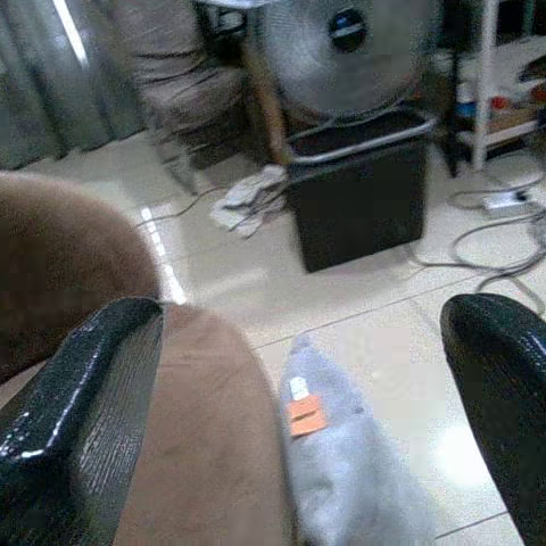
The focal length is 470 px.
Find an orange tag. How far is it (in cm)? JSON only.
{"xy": [307, 420], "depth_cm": 55.1}
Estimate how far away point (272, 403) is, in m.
0.610
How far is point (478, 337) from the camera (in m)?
0.086
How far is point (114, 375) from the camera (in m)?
0.072
